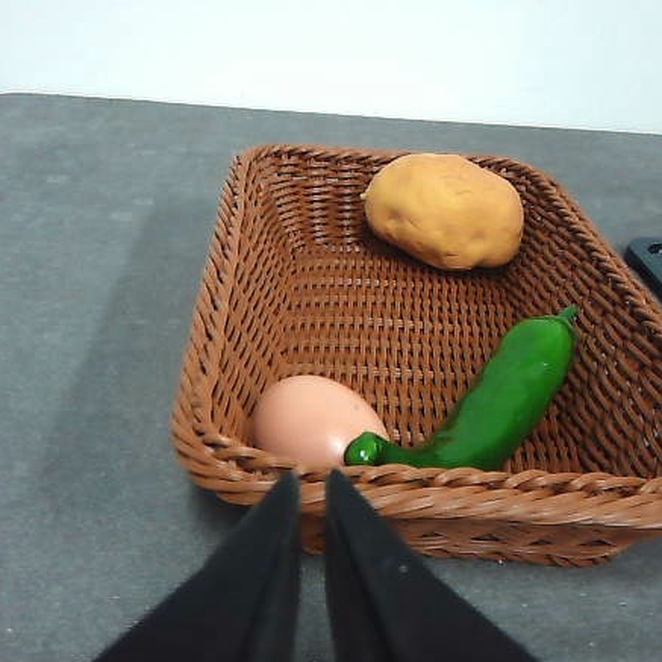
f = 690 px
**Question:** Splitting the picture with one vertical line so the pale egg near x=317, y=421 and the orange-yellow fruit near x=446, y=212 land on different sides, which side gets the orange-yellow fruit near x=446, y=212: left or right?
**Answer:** right

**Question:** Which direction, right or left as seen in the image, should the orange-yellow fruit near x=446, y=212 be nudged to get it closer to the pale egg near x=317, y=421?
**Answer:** left

